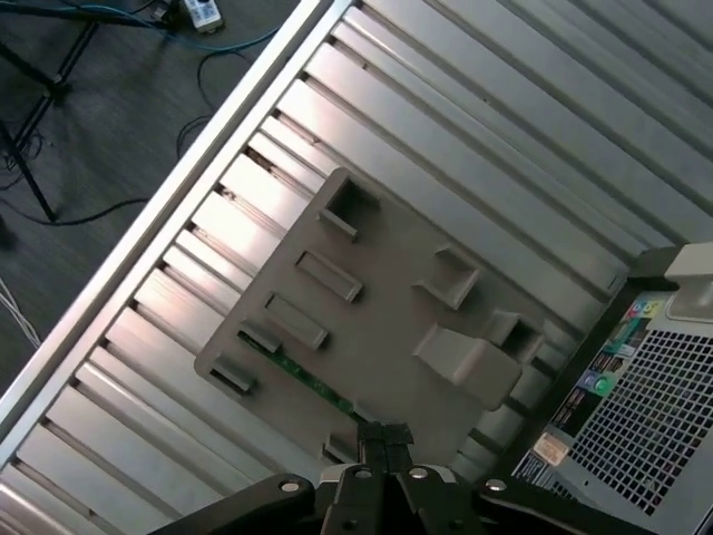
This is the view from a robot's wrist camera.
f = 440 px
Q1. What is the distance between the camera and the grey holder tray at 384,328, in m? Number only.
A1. 0.362

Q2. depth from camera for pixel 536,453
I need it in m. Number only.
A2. 0.344

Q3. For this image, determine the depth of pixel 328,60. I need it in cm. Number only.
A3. 37.4

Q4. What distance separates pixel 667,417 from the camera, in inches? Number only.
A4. 10.2

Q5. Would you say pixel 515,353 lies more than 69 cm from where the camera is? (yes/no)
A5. no

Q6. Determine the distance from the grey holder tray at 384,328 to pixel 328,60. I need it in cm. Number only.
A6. 23.1

